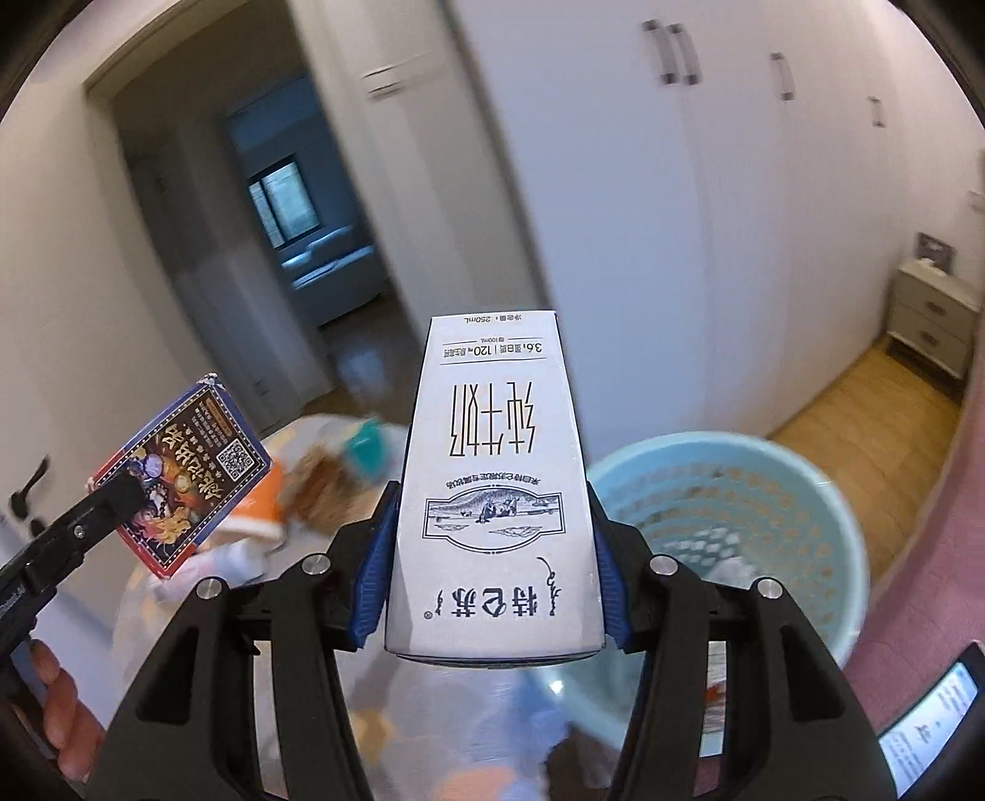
**Question:** Find the white milk carton and give the pixel. Not visible? Then just say 'missing'.
**Answer:** [493, 487]

